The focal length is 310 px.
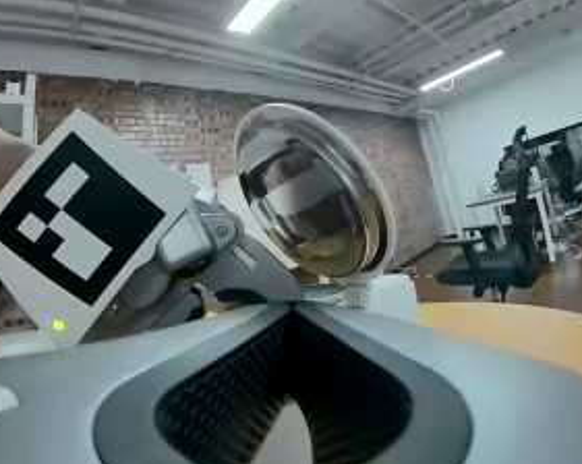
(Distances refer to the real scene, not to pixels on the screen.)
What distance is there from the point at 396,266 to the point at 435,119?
2.59 meters

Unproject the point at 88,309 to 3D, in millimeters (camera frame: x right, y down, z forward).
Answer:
(-84, 36, 122)

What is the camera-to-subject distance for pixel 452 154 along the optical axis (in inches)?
181.39

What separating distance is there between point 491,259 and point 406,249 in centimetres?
272.1

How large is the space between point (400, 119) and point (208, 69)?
3.43 meters

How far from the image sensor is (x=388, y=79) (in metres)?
4.02

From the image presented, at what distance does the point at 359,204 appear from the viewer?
158mm

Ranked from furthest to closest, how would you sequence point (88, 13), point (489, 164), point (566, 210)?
point (489, 164) → point (566, 210) → point (88, 13)

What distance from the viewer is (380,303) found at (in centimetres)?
21.6

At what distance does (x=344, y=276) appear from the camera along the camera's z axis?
0.20 m

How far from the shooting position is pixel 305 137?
160 mm

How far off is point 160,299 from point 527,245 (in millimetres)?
1918

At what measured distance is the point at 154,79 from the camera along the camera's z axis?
7.480ft

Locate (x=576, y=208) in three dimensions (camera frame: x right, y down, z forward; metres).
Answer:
(3.853, -0.098, 3.401)

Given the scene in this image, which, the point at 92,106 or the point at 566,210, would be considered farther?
the point at 566,210

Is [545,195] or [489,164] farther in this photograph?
[489,164]

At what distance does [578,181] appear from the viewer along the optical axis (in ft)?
10.78

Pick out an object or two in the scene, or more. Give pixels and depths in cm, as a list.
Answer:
- shiny lid (311,185): 17.5 cm
